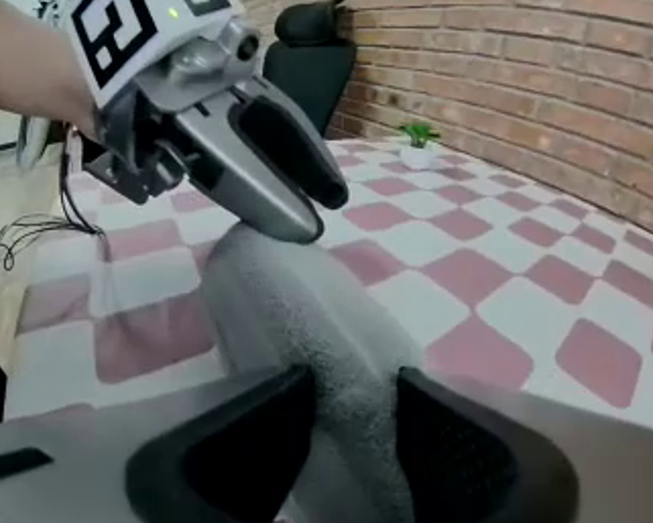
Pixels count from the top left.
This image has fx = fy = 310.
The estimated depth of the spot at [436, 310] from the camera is 24 centimetres.
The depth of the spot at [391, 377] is 11 centimetres.
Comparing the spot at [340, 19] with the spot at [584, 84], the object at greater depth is the spot at [340, 19].
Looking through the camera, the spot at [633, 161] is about 38 centimetres away.
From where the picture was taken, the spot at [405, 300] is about 25 centimetres away.
